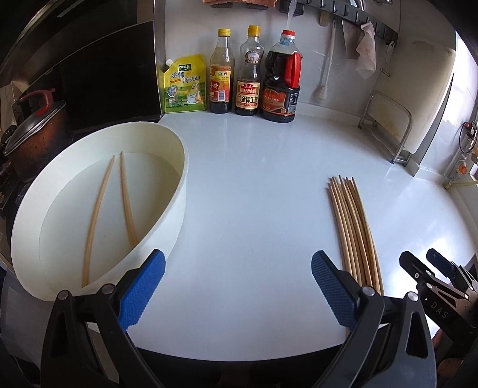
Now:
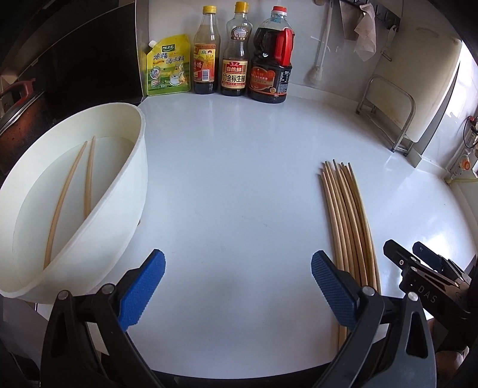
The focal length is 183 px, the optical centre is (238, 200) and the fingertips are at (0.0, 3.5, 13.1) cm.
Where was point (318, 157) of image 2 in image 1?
[326, 173]
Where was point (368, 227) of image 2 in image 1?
[369, 233]
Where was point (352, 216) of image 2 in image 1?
[356, 225]
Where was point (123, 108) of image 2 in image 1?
[154, 127]
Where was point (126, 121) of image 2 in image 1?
[156, 139]
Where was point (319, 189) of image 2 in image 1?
[328, 202]
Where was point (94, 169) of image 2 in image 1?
[128, 183]
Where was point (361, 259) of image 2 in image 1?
[366, 264]
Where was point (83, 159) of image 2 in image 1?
[114, 172]
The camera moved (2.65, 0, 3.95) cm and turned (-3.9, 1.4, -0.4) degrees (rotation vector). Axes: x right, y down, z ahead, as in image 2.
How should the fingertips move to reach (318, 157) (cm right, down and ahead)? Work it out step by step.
Match in image 1: (326, 173)
Lens distortion: small
Corrected for the turn = (326, 173) rotated by (3.9, -1.4, 0.4) degrees = (322, 161)
Shift in x = 322 - 318 = 4 px, too small to triangulate
Depth ≈ 27.5 cm
Right of the camera ≈ 13.2 cm
Down from the camera ≈ -7.0 cm
Offset = (right, down, depth) - fingertips = (13.2, -7.0, 27.5) - (0.0, 3.5, 13.1) = (13.2, -10.5, 14.4) cm
Between the fingers? no
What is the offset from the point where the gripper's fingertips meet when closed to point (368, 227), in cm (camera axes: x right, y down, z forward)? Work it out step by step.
Match in image 1: (369, 233)
Lens distortion: too large to triangulate
Depth ≈ 18.3 cm
Right of the camera ≈ 16.0 cm
Down from the camera ≈ 3.4 cm
Offset = (right, down, depth) - fingertips = (16.0, 3.4, 18.3) - (0.0, 3.5, 13.1) = (16.0, -0.1, 5.2) cm
Between the fingers? no
